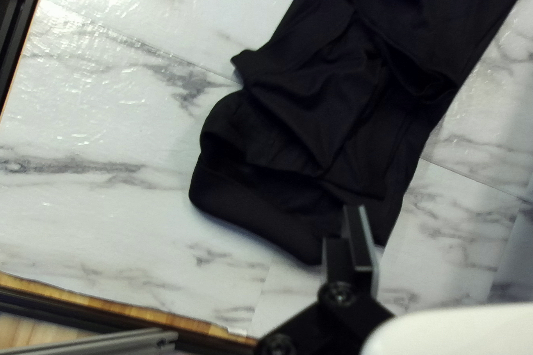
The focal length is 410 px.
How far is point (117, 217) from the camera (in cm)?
43.8
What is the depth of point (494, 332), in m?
0.072
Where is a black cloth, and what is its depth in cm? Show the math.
Pixel: (314, 136)
Opposite edges: (256, 50), (425, 141)
Span in the image = sqrt((425 - 256)**2 + (141 - 50)**2) = 192 px
True span ~ 22.4 cm
Depth = focal length * true span / span in the image = 410 * 22.4 / 192 = 47.8 cm
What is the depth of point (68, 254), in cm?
43.0
